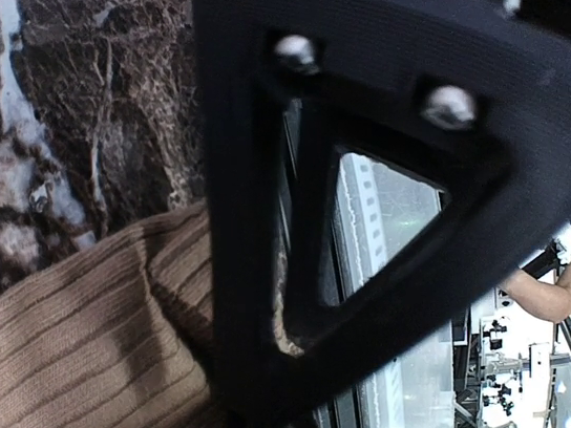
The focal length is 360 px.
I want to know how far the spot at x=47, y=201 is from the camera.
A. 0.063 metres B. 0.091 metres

A.

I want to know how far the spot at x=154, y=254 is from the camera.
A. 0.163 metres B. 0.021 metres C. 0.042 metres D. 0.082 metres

D.

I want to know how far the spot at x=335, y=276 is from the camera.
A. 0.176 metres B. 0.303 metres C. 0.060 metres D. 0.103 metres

A.

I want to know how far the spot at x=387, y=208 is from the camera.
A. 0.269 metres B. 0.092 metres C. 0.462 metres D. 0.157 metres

A.

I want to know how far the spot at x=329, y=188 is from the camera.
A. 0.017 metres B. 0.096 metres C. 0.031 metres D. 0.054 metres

B.

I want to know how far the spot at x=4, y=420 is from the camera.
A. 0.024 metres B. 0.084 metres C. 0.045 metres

C.

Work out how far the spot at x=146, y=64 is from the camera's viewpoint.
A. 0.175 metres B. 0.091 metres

B.

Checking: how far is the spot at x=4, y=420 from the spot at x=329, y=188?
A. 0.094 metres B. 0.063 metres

A.

